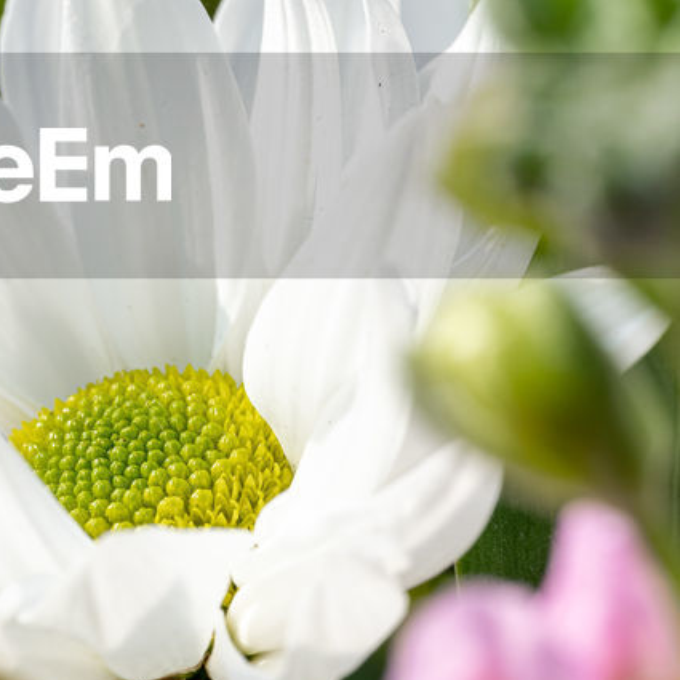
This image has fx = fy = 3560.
- the yellow pollen disc at pixel 156,452 length estimate: 2 centimetres
